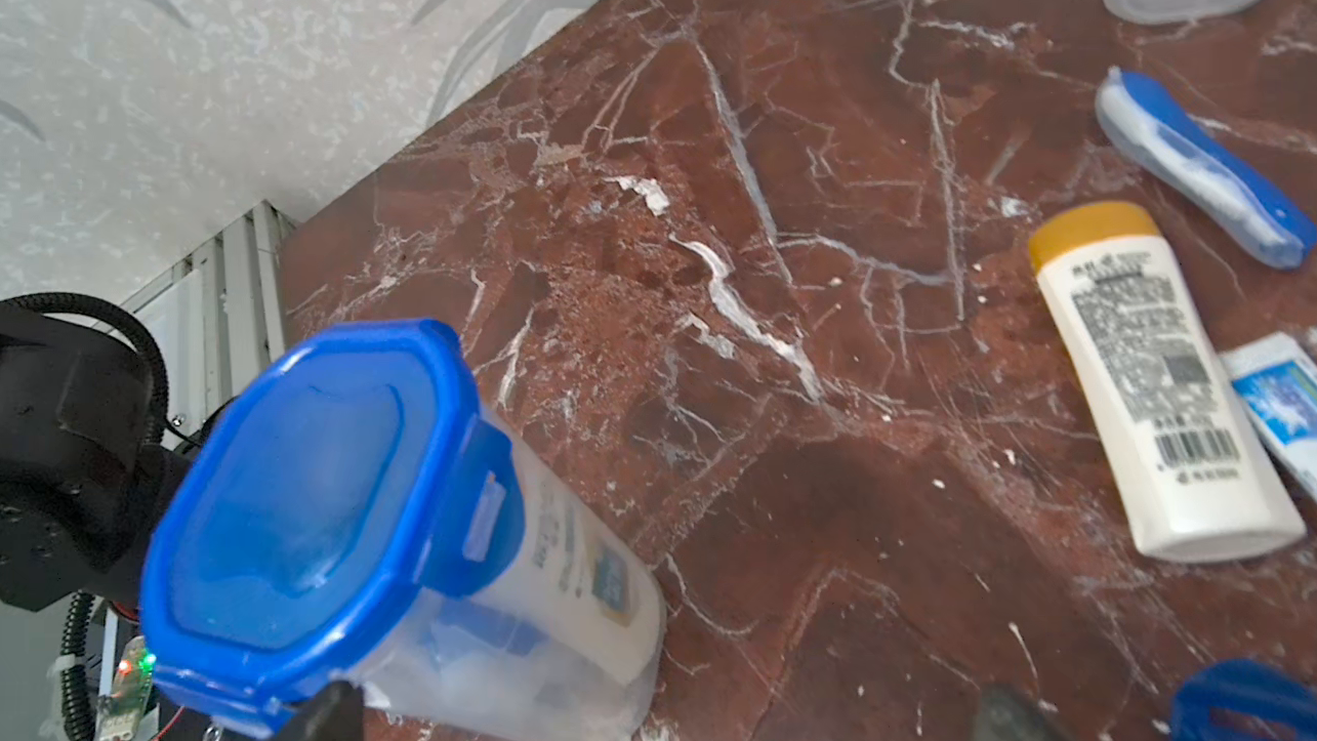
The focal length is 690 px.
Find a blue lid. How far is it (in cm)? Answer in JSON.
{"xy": [346, 502], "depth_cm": 14.8}
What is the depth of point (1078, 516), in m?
0.23
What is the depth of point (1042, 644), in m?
0.21
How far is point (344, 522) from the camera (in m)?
0.14
